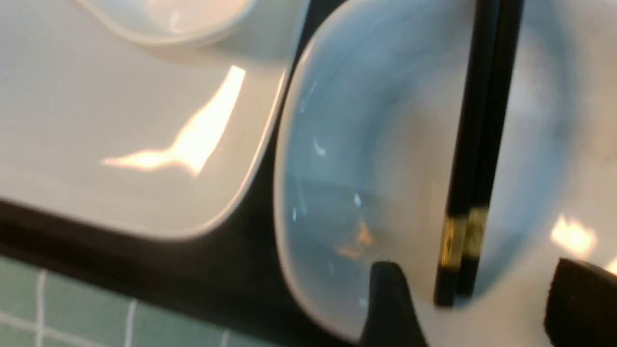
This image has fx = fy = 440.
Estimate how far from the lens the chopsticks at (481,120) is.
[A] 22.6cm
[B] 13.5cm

[B]

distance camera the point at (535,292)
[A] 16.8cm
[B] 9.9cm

[A]

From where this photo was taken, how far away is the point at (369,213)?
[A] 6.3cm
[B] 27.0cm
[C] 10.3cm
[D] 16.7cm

[D]

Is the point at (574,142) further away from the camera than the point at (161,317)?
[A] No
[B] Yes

[A]

